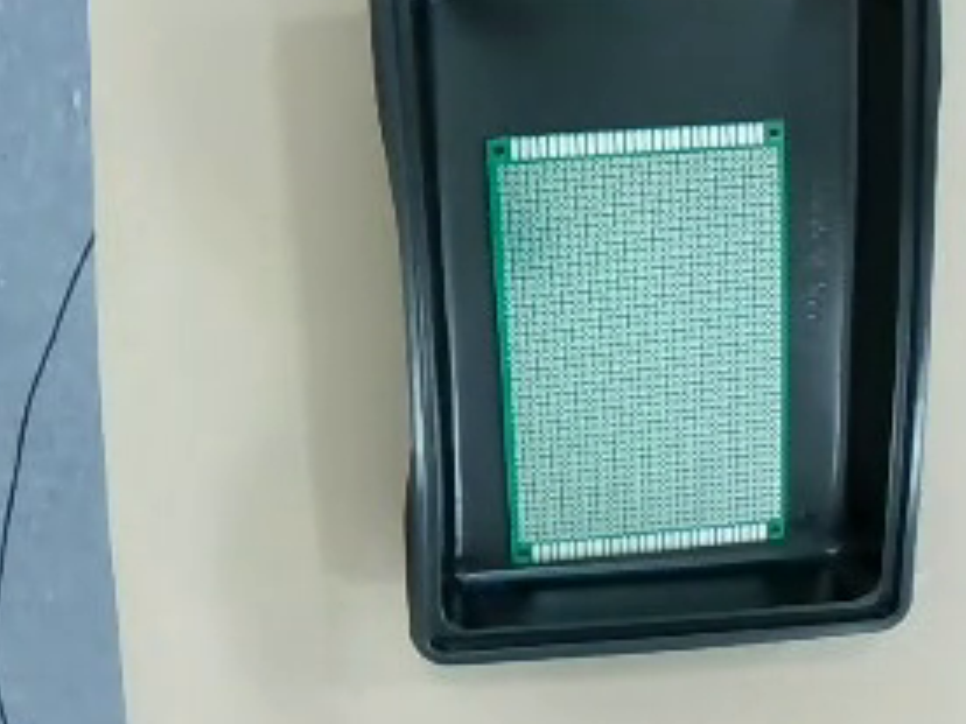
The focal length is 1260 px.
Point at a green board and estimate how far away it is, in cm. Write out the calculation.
Position in the image: (638, 236)
Edge pixels: (501, 351), (784, 334)
Apparent span = √((784 - 501)² + (351 - 334)²) = 284 px
Physical span ≈ 7.8 cm
Distance = focal length · physical span / apparent span = 1260 · 7.8 / 284 = 34.6 cm
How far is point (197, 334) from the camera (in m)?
0.337
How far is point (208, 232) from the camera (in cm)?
32.9
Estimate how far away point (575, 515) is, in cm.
34.8
